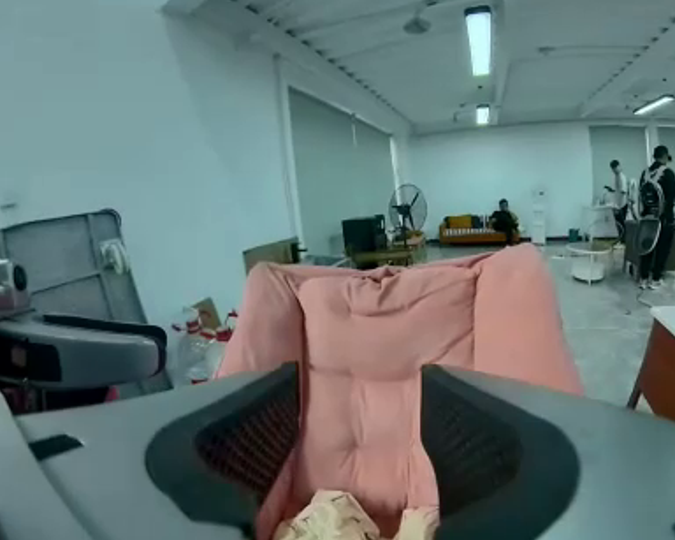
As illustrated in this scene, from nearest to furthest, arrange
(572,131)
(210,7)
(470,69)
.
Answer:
(210,7) < (470,69) < (572,131)

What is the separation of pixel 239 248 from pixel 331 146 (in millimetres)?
1891

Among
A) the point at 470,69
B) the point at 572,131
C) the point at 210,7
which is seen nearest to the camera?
the point at 210,7

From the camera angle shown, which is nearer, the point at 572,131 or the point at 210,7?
the point at 210,7

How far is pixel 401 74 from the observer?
2972 mm

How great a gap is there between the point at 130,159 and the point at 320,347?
153.9cm

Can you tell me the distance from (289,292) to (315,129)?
9.158 feet

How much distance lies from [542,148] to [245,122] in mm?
5342

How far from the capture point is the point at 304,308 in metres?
0.603

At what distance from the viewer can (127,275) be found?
3.691 ft

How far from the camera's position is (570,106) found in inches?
133.93

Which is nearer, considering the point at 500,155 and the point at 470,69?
the point at 470,69

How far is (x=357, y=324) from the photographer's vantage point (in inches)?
21.31

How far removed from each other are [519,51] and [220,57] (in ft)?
10.889

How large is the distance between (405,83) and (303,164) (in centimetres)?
217.9

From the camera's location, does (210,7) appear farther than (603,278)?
No

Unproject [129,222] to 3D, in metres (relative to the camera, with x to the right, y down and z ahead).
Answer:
(-1.183, -0.233, 1.294)

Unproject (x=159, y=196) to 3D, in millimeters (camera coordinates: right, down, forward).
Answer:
(-1097, -419, 1431)

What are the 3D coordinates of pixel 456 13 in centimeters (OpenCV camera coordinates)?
(107.5, -234.0, 163.5)

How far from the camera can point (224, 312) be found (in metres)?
1.940

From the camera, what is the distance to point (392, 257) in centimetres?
325.5

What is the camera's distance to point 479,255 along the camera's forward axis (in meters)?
0.516

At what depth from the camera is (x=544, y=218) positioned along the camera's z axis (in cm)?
434.6
